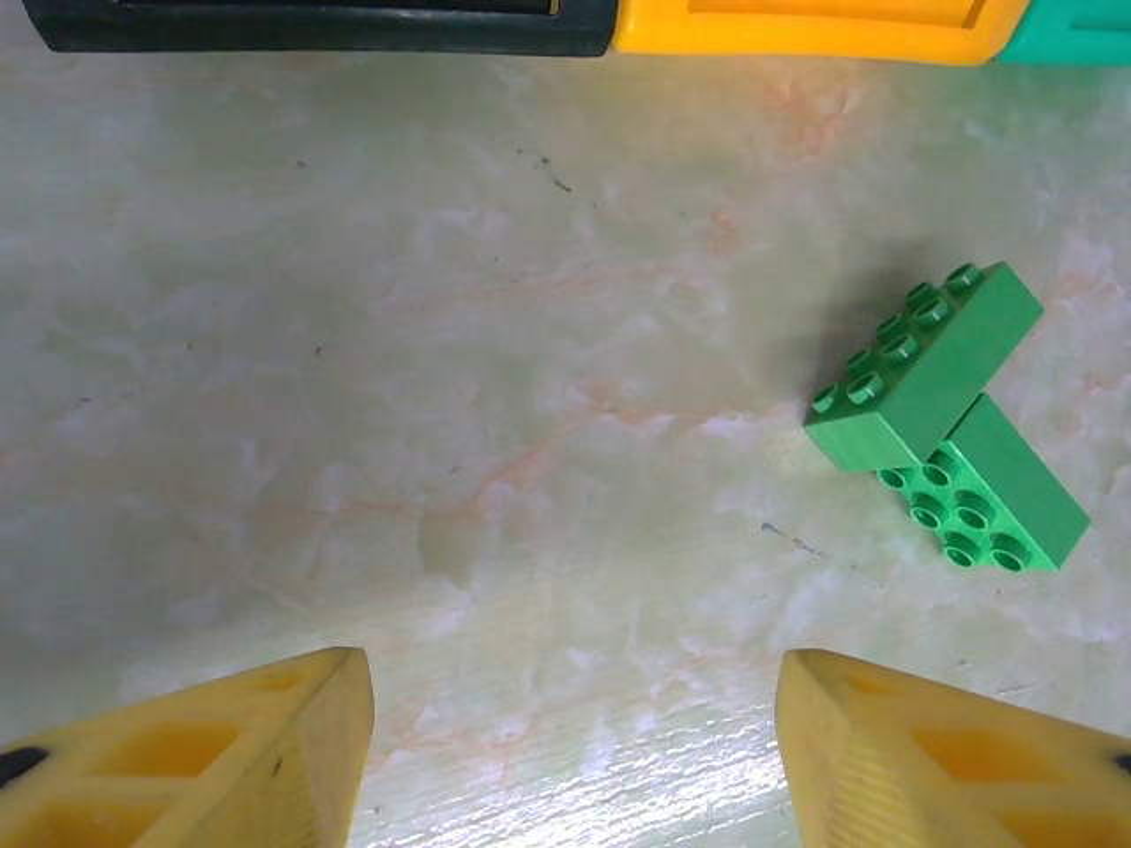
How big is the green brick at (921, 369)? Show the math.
Actual size ≈ 7.1 cm
Opposite edges: (836, 465), (1011, 271)
Size in the image = sqrt((1011 - 836)^2 + (465 - 271)^2) = 261 px
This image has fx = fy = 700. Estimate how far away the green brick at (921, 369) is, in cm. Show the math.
Distance from the camera = focal length * actual size / size in the image = 700 * 7.1 / 261 = 19.0 cm
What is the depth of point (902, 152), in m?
0.225
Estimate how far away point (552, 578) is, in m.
0.177
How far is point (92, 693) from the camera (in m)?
0.147
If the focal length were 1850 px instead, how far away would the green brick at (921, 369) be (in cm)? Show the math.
Distance from the camera = focal length * actual size / size in the image = 1850 * 7.1 / 261 = 50.3 cm
